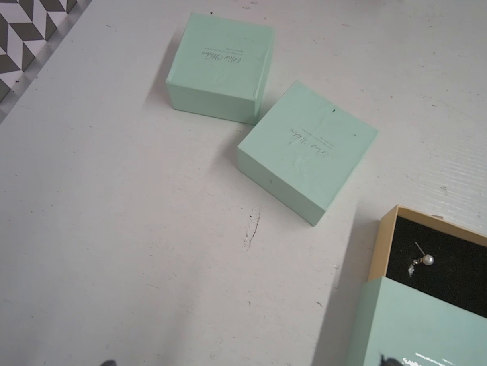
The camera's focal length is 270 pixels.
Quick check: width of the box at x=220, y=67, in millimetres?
89
